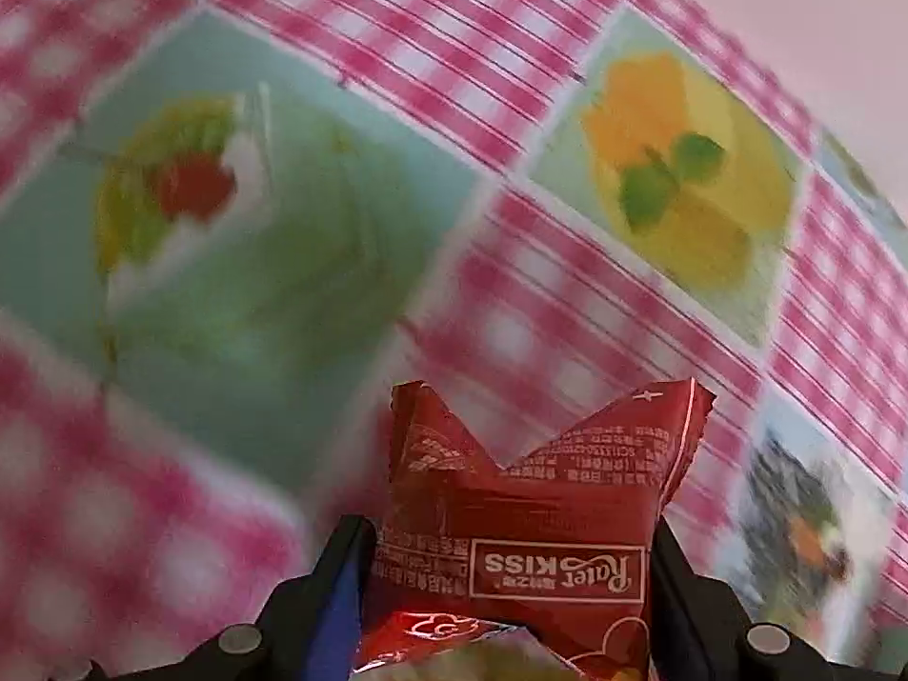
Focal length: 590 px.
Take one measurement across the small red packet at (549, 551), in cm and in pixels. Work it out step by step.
Actual size ≈ 4.5 cm
Edge pixels: (379, 534), (647, 561)
Apparent size = √((647 − 379)² + (561 − 534)²) = 269 px
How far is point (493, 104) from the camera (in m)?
0.183
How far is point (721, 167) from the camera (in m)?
0.220
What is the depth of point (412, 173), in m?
0.165
